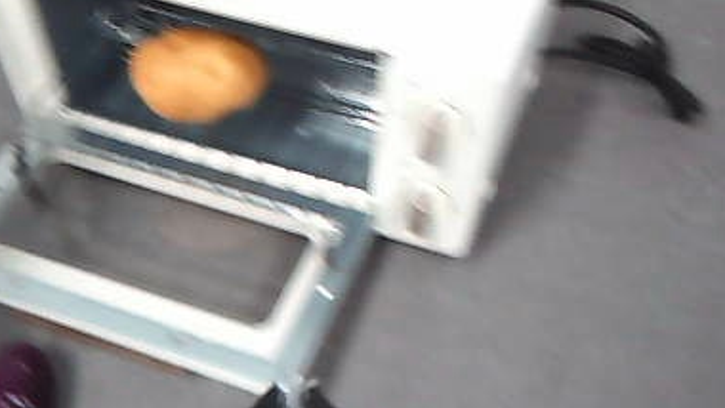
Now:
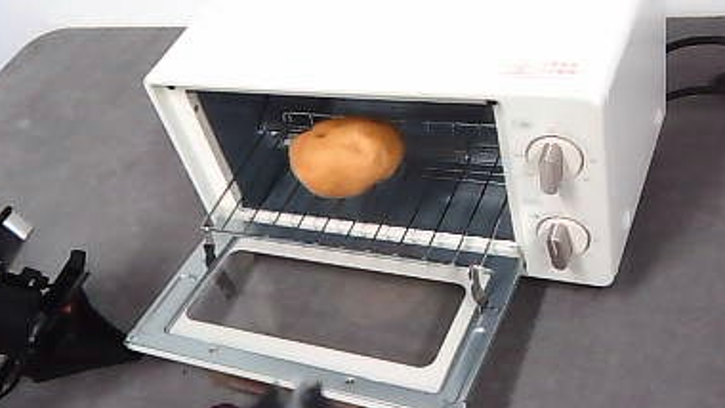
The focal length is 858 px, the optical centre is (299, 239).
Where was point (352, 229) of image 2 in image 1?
[192, 154]
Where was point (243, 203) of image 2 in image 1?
[66, 103]
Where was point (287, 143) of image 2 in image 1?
[124, 38]
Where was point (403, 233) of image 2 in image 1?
[250, 167]
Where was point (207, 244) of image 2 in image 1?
[16, 148]
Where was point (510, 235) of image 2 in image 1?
[367, 186]
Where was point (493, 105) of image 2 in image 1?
[383, 57]
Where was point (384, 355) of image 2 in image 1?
[214, 308]
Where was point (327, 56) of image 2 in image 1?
out of view
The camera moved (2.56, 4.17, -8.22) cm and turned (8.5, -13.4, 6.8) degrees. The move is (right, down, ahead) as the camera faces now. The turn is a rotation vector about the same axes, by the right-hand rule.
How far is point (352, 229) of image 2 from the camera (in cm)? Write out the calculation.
Match in image 1: (192, 154)
Lens distortion: small
Without the rotation = (192, 154) rotated by (-8.5, 13.4, -6.8) degrees = (392, 283)
Parallax in y = 283 − 229 = 54 px
Pixels from centre = 283 − 239 = 44 px
Depth = (focal length × move down − pixels from centre × move ahead) ÷ parallax = (858 × 4.17 − 44 × (-8.22)) ÷ 54 = (3577.86 − (-361.68)) ÷ 54 = 3939.54 ÷ 54 = 73.0 cm
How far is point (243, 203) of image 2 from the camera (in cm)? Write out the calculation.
Match in image 1: (66, 103)
Lens distortion: small
Without the rotation = (66, 103) rotated by (-8.5, 13.4, -6.8) degrees = (267, 250)
Parallax in y = 250 − 203 = 47 px
Pixels from centre = 250 − 239 = 11 px
Depth = (focal length × move down − pixels from centre × move ahead) ÷ parallax = (858 × 4.17 − 11 × (-8.22)) ÷ 47 = (3577.86 − (-90.42)) ÷ 47 = 3668.28 ÷ 47 = 78.0 cm
